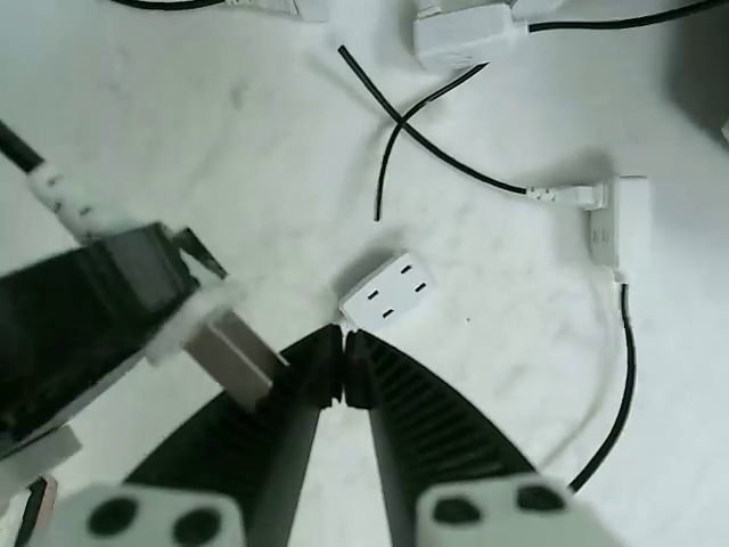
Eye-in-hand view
Estimate depth: pixel (437,525). Measure in m. 0.072
For the log: distance between the small seated plug at (570,197) and the outlet socket at (388,291), in m? 0.114
Tell me how far into the scene the outlet socket at (388,291) sits, measured from the camera. Measure in m. 0.283
What's the distance from my viewpoint to the small seated plug at (570,197), in m? 0.290
Give the 3D distance separating pixel (615,449) and pixel (113,520). Measure in m. 0.295
Measure pixel (276,90) to pixel (431,60), straight line. Measure in m. 0.087
